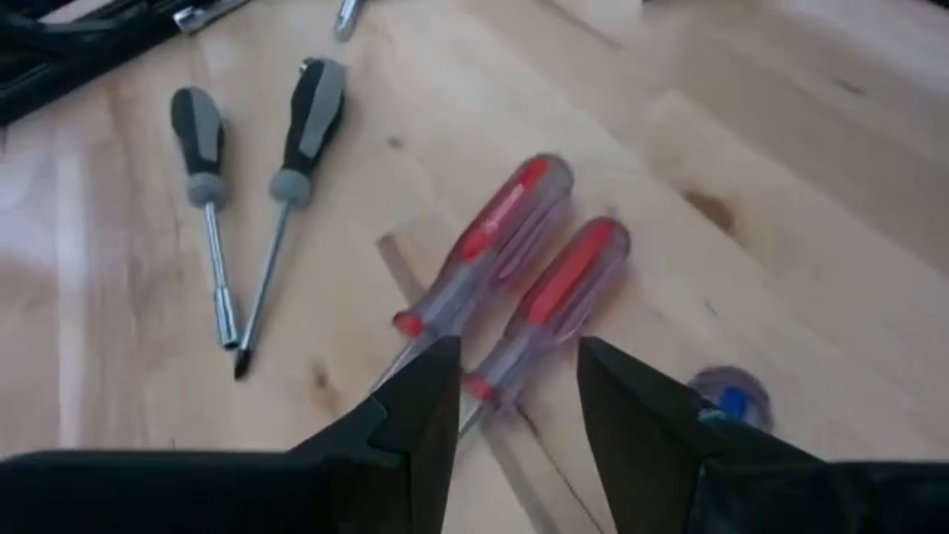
**Sideways adjustment for the black-handled screwdriver at 318,98?**
10.4 cm to the left

**Please give the horizontal and the vertical move that line up the jaws with the ribbed black tool handle at 196,116.**
18.9 cm to the left, 4.0 cm up

**My fingers vs the thin metal shaft at 229,338: how far apart, left to right?**
12.9 cm to the left

**How far forward must the end effector still travel before its fingertips draw level with the ribbed black tool handle at 196,116?**
approx. 22.0 cm

**In its own camera frame, must the tool tip rise or drop to point straight at the black-handled screwdriver at 318,98?**
up

